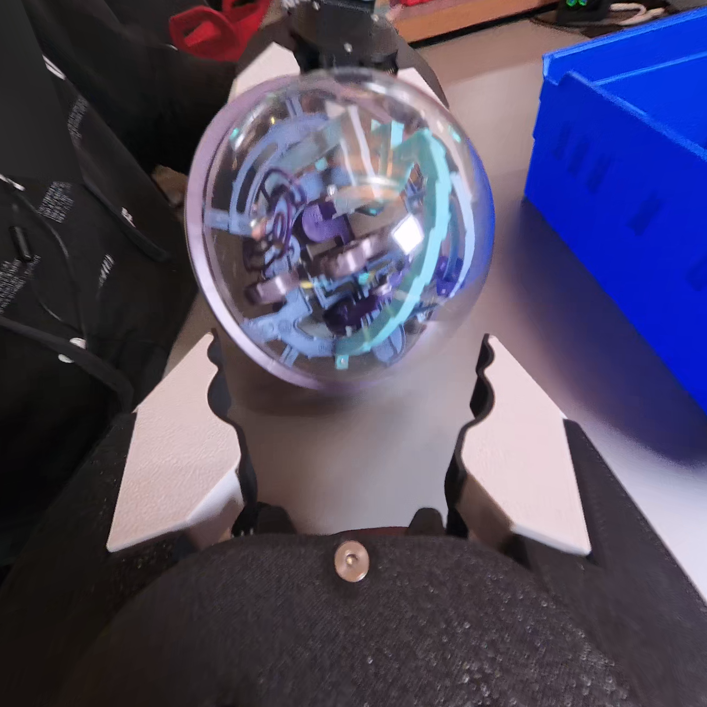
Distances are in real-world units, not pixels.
What's the spatial distance between the point at <570, 246> and the point at <324, 405>? 237 mm.
What's the spatial distance between the point at <594, 632> and the point at <86, 506>? 93 mm.
What's the spatial distance between the point at <630, 178> and the point at <1, 479>? 435 mm.
Out of the point at <594, 632> and the point at <324, 405>, which one is the farther away? The point at <324, 405>.
How much distance separates the camera from the point at <570, 246>? 244 mm.
